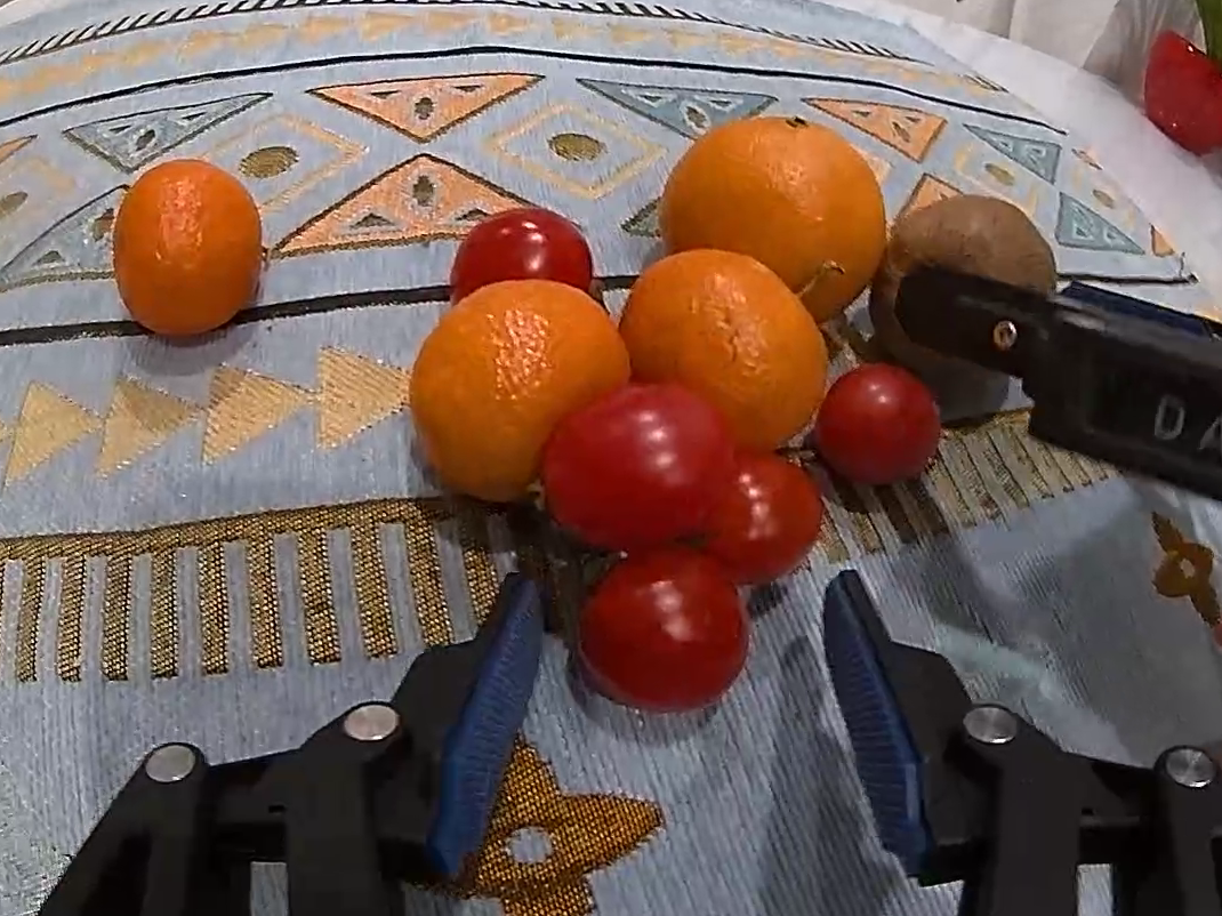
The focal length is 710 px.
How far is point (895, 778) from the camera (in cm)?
7.5
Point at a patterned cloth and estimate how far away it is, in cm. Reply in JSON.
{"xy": [107, 415], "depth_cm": 11.8}
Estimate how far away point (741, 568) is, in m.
0.122
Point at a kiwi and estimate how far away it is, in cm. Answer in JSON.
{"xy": [975, 240], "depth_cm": 16.2}
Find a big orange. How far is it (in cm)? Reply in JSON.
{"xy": [776, 206], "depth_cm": 15.5}
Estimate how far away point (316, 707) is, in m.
0.101
